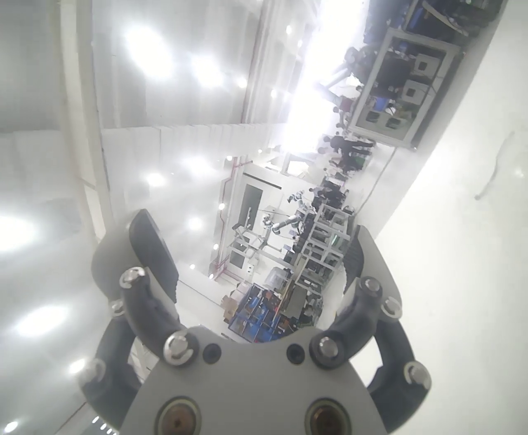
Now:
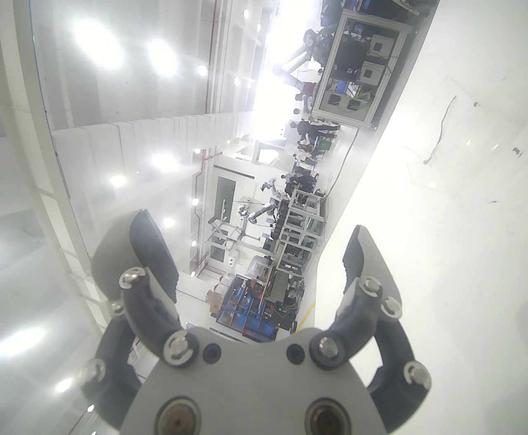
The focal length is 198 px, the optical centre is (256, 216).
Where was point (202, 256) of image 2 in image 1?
[222, 260]
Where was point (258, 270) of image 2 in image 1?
[276, 282]
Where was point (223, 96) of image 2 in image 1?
[259, 107]
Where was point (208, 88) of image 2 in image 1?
[246, 99]
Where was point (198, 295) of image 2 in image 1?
[214, 299]
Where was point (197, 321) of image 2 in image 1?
[210, 325]
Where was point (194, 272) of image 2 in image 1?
[212, 274]
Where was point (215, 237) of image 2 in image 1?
[236, 243]
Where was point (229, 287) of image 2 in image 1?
[245, 295]
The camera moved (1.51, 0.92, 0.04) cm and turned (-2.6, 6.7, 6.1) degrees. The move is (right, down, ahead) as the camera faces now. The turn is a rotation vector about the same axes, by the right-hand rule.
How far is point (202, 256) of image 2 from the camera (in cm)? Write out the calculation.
Match in image 1: (222, 260)
Lens distortion: small
Corrected for the turn = (222, 260) rotated by (2.6, -6.7, -6.1) degrees = (203, 256)
Disparity in x = 203 - 202 = 1 px, too small to triangulate
Depth: about 678.1 cm
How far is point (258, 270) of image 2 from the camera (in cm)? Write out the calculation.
Match in image 1: (276, 282)
Lens distortion: small
Corrected for the turn = (276, 282) rotated by (2.6, -6.7, -6.1) degrees = (259, 271)
Disparity in x = 259 - 258 = 1 px, too small to triangulate
Depth: about 468.7 cm
